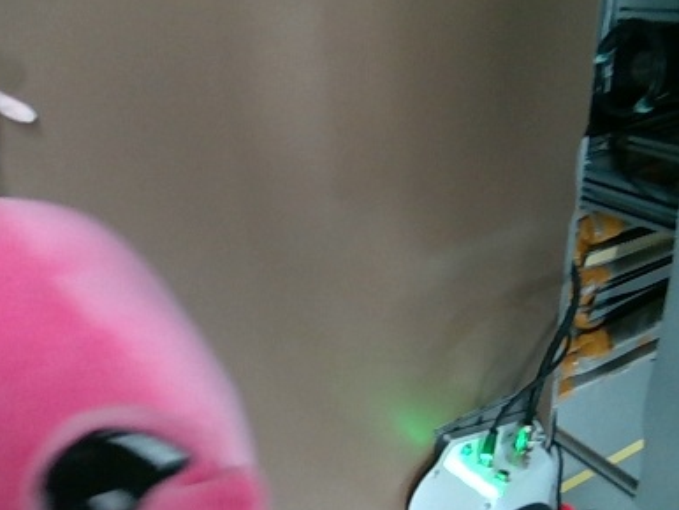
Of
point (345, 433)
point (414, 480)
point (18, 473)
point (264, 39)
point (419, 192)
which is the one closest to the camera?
point (18, 473)

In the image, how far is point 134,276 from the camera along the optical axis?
20.0 cm

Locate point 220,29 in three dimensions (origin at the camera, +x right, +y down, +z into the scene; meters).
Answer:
(-0.093, -0.175, 0.534)

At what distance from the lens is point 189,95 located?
1.761 feet

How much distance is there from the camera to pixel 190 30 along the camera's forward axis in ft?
1.711

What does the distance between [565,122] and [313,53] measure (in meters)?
0.331

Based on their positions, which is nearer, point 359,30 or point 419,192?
point 359,30

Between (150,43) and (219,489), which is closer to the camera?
(219,489)

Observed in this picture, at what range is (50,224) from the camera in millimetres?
195

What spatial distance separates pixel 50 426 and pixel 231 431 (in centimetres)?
4.7

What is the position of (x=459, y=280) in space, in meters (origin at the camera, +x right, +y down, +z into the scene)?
(0.132, 0.030, 0.778)

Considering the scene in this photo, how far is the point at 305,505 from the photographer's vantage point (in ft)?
2.529

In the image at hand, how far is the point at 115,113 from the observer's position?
0.509m

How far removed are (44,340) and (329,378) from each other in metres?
0.566

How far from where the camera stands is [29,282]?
0.582 feet

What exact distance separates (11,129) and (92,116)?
0.059m

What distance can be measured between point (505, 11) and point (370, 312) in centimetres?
31.7

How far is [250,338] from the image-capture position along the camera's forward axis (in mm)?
648

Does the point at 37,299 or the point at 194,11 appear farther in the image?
the point at 194,11

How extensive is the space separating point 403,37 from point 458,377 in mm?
408

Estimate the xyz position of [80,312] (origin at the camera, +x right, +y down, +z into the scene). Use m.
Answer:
(-0.070, 0.015, 0.177)

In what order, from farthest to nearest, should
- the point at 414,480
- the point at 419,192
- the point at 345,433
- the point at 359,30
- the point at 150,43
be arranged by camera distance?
1. the point at 414,480
2. the point at 345,433
3. the point at 419,192
4. the point at 359,30
5. the point at 150,43

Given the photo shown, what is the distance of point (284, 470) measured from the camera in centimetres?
73.3
